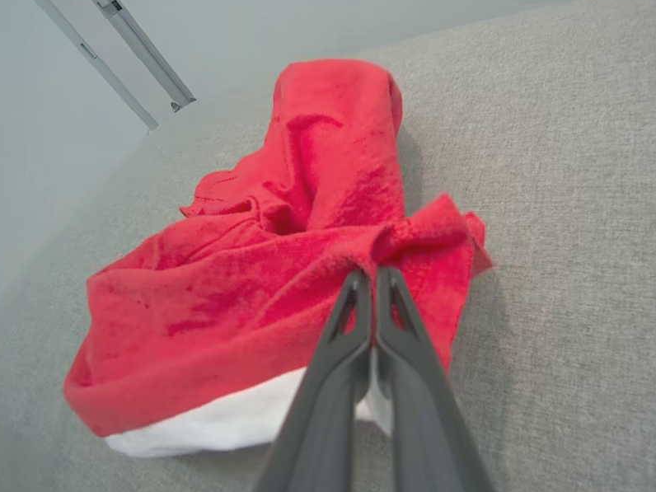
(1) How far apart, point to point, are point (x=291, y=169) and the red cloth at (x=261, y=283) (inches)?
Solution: The 3D distance between point (x=291, y=169) and the red cloth at (x=261, y=283) comes to 2.7 inches.
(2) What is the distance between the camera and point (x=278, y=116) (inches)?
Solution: Relative to the camera, point (x=278, y=116) sits at a depth of 8.9 inches.
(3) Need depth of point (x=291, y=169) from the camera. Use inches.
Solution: Point (x=291, y=169) appears at a camera distance of 8.0 inches.
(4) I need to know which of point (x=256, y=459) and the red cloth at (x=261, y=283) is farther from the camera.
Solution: In this photo, of point (x=256, y=459) and the red cloth at (x=261, y=283), the more distant one is point (x=256, y=459).
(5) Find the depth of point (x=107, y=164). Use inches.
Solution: The camera sees point (x=107, y=164) at a depth of 36.5 inches.
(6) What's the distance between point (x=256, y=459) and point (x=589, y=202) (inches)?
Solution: Between point (x=256, y=459) and point (x=589, y=202), the distance is 7.5 inches.
